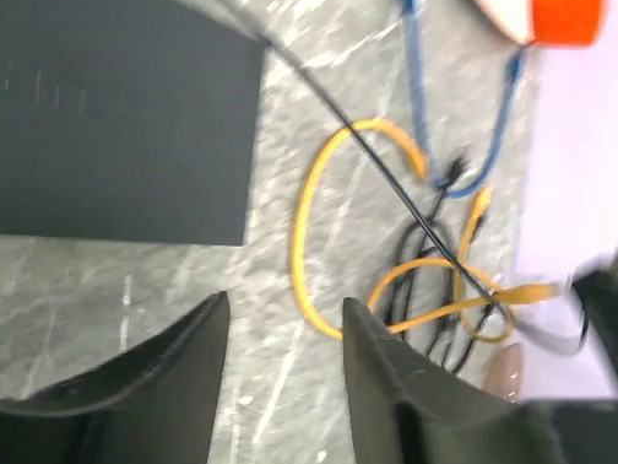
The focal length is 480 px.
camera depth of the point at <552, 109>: 69.0 cm.
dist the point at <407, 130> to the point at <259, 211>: 18.0 cm.
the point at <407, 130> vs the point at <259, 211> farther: The point at <407, 130>.
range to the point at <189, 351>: 9.7 cm.
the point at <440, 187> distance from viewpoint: 45.0 cm.
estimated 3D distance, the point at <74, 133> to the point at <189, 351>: 10.7 cm.
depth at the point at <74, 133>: 16.6 cm.
